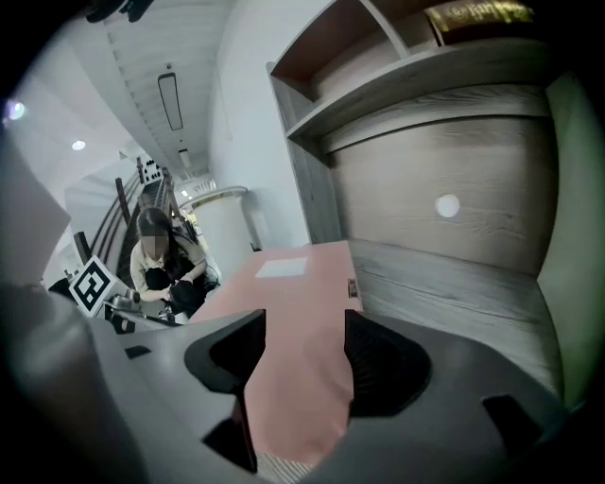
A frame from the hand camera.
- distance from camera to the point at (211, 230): 809mm
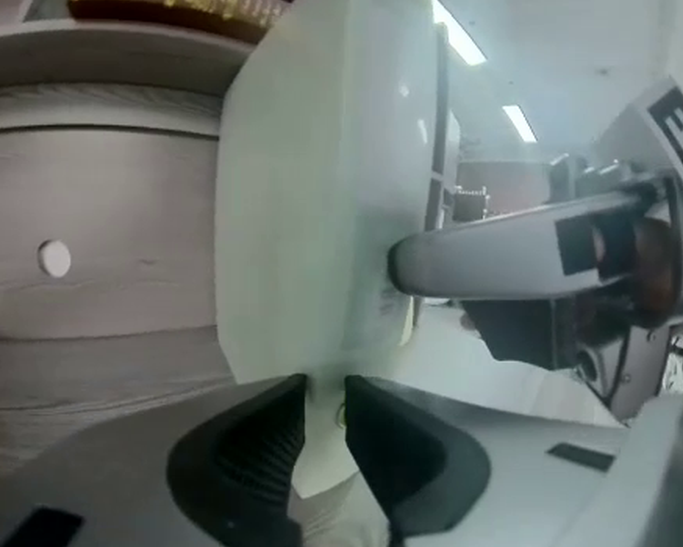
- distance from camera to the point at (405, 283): 94mm
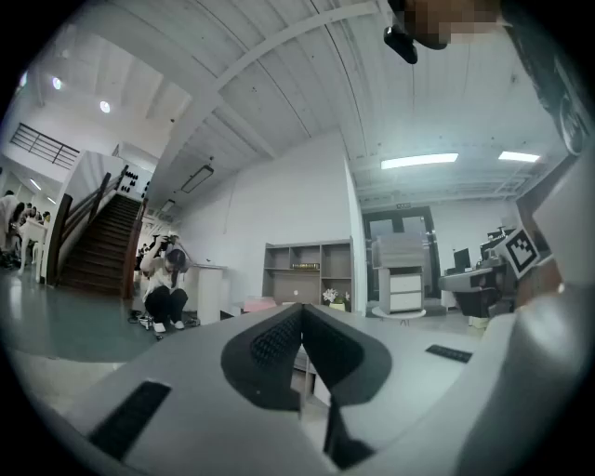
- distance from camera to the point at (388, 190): 2636mm
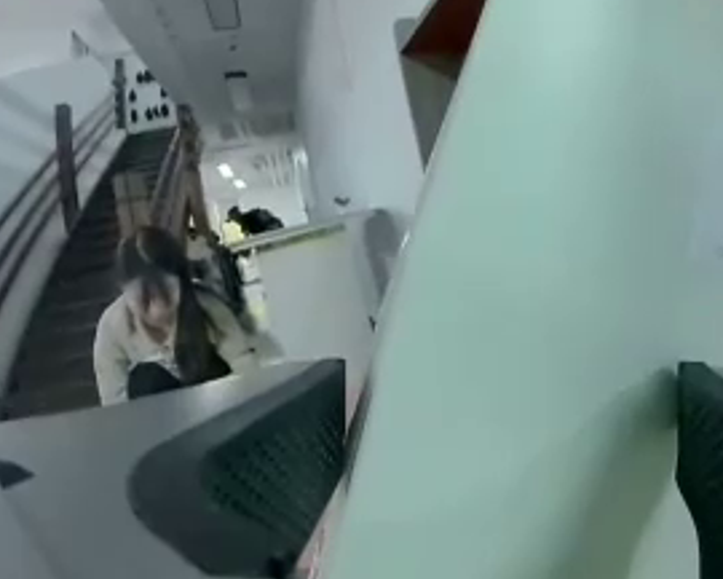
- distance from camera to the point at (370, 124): 1434mm
